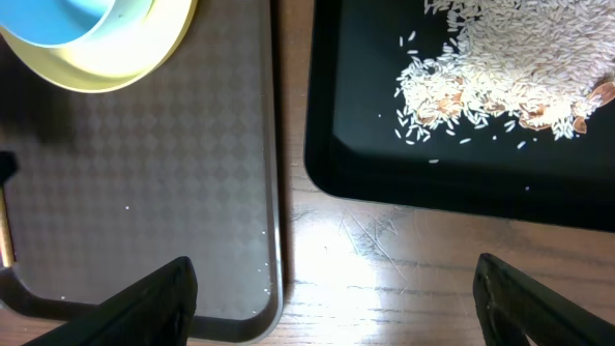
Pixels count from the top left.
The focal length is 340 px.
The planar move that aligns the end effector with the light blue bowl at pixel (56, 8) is 21.4 cm to the left and 7.2 cm up.
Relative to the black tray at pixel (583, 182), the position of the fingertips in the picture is lower.
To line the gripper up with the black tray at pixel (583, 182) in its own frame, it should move 16.9 cm to the right and 3.3 cm down.
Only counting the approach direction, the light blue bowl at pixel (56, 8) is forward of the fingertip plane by 21.2 cm.
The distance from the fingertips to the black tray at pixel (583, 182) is 21.2 cm.
